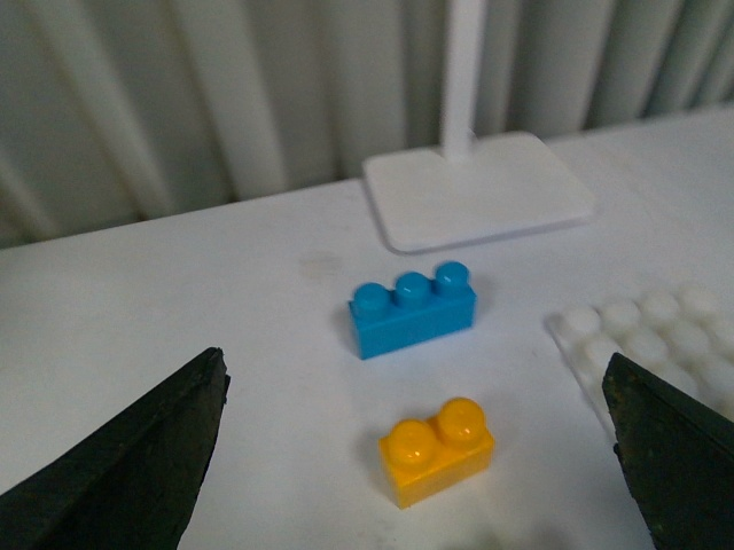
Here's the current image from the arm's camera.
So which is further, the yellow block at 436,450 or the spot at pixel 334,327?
The spot at pixel 334,327 is farther.
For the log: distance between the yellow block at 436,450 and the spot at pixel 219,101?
Straight line: 42.7cm.
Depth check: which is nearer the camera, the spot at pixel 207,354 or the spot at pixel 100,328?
The spot at pixel 207,354 is closest.
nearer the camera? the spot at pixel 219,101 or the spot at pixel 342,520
The spot at pixel 342,520 is closer.
